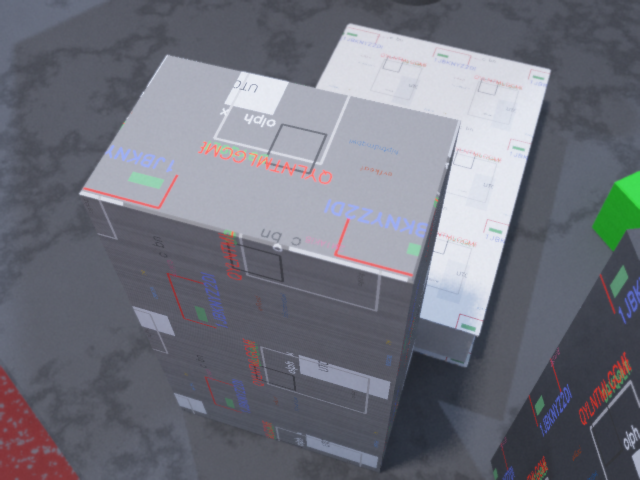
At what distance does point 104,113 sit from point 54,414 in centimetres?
19.4

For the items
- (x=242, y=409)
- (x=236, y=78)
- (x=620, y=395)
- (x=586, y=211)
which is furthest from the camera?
(x=586, y=211)

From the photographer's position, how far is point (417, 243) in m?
0.194

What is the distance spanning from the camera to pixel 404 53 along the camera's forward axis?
1.402ft

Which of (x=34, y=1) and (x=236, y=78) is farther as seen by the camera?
(x=34, y=1)

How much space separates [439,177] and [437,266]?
5.71 inches

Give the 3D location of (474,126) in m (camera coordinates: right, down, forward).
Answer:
(0.084, -0.061, 0.395)

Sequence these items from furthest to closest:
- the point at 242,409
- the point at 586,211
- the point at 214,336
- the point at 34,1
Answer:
the point at 34,1 > the point at 586,211 > the point at 242,409 > the point at 214,336

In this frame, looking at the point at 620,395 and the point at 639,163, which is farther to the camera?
the point at 639,163

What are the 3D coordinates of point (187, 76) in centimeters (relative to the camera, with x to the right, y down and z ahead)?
(-4.2, -5.1, 23.0)

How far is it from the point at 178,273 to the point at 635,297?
0.130 meters

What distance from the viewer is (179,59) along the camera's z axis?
0.768ft

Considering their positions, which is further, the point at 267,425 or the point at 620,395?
the point at 267,425

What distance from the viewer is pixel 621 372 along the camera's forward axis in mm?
187

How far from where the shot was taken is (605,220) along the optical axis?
0.386m

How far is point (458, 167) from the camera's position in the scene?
0.379 m

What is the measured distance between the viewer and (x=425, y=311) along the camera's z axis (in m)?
0.333

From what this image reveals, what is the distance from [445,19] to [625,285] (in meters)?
0.356

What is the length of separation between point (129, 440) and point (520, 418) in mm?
177

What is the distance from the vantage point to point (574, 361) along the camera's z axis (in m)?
0.218

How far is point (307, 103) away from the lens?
222 mm

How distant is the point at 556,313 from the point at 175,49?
11.56 inches

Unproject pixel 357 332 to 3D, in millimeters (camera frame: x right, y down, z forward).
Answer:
(11, 28, 220)
